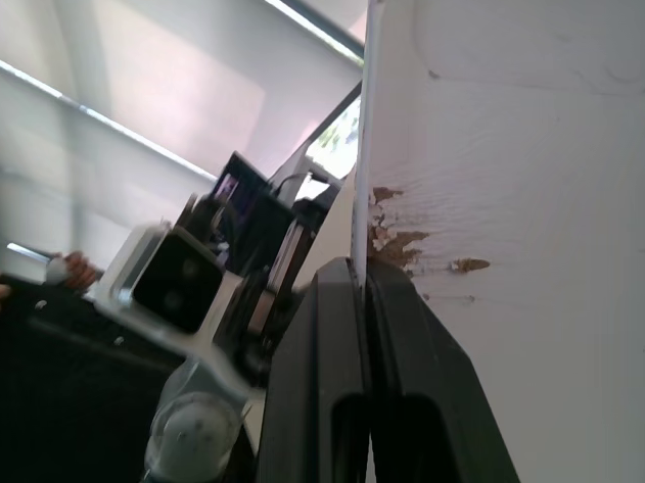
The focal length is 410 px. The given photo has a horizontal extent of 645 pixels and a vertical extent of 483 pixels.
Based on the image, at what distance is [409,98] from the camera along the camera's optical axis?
0.417ft

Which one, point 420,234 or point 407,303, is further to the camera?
point 420,234

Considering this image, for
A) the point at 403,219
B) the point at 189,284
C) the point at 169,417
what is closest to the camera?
the point at 403,219

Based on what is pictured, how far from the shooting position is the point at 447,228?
121 millimetres

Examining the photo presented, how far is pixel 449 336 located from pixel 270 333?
139mm

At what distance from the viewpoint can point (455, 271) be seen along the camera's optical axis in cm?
12.0

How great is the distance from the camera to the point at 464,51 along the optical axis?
0.446 ft

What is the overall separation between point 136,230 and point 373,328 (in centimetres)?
15.1

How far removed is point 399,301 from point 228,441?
26.4 cm

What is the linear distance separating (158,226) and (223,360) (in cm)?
7.1

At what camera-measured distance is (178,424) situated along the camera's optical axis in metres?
0.27

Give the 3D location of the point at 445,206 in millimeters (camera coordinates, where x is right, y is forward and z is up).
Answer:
(37, 122, 11)

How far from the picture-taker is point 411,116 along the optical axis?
126 millimetres

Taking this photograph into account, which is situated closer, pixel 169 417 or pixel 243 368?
pixel 243 368

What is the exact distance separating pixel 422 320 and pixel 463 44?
0.11 metres

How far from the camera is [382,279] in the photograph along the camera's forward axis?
8.0 cm

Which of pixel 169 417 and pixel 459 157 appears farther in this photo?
pixel 169 417

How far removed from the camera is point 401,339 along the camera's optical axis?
6.7 cm

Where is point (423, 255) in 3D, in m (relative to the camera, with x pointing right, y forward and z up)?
(0.029, 0.117, -0.004)

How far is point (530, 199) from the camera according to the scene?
0.13m

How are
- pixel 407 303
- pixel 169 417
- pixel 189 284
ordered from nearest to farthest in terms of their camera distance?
1. pixel 407 303
2. pixel 189 284
3. pixel 169 417

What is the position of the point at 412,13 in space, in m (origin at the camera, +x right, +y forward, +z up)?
(0.030, 0.135, 0.077)
